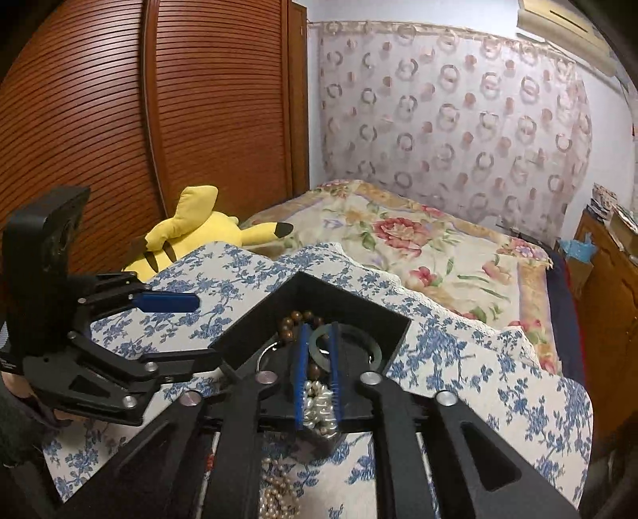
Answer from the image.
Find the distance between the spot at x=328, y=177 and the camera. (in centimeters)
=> 223.0
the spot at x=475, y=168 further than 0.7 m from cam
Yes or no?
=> Yes.
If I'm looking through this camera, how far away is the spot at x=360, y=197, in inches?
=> 48.8
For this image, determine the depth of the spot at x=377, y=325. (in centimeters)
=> 22.9
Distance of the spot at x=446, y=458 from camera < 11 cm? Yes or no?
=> Yes.
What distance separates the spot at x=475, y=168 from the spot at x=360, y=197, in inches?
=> 41.4
